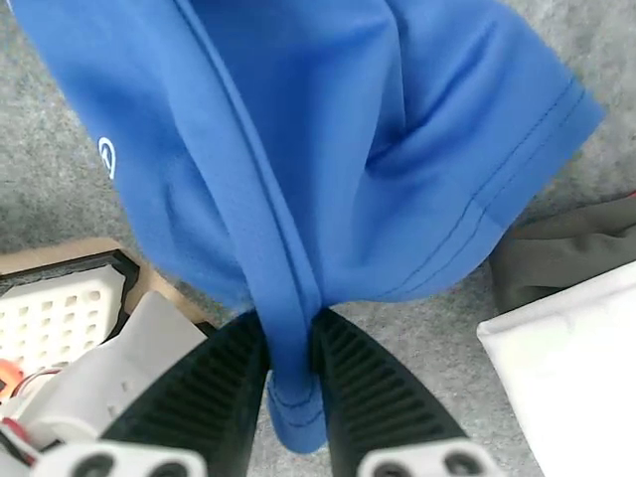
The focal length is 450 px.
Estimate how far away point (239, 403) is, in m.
0.094
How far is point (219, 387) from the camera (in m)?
0.096
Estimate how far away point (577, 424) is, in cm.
19.1
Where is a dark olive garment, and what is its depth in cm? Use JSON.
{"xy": [556, 254], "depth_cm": 18.9}
